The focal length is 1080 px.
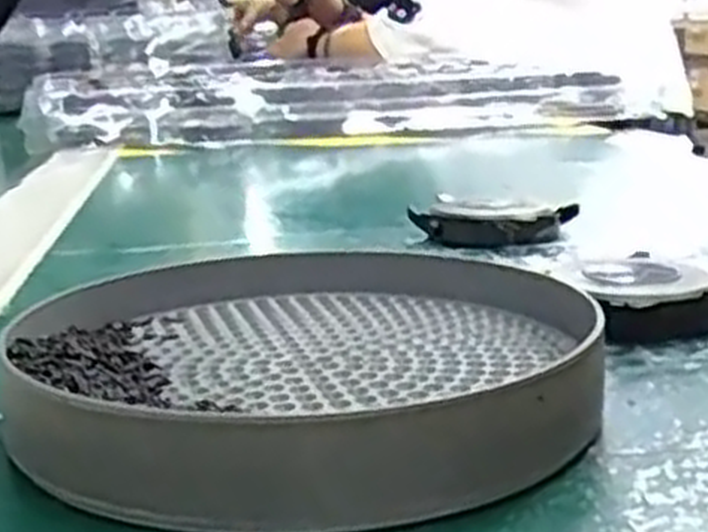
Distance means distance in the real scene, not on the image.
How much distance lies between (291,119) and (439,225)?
34.6cm

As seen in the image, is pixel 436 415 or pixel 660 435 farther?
pixel 660 435

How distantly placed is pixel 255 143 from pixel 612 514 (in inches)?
21.63

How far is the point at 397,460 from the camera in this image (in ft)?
0.531

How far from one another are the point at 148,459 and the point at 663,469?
8.5 cm

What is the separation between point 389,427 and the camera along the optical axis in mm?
160

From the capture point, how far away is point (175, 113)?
27.07 inches

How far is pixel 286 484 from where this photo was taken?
16.0 centimetres

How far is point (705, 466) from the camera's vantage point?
7.18 inches

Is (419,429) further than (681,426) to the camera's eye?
No

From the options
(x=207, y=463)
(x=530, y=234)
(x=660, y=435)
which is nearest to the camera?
(x=207, y=463)

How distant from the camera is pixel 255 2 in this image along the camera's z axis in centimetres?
221.4

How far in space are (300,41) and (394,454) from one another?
49.46 inches

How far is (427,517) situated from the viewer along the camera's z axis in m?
0.168

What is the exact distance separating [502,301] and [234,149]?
0.459 meters

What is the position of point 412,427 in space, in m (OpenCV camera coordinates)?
(0.009, 0.024, 0.162)

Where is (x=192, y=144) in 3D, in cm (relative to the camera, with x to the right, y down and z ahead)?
(-10.4, -7.8, 69.5)

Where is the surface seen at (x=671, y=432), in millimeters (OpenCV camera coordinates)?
(58, 30, 199)

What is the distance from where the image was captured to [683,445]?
0.634 ft

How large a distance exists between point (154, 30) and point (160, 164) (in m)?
0.471

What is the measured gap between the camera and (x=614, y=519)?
16.5cm

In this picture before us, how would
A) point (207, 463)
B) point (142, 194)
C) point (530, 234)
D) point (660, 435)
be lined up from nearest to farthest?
point (207, 463), point (660, 435), point (530, 234), point (142, 194)
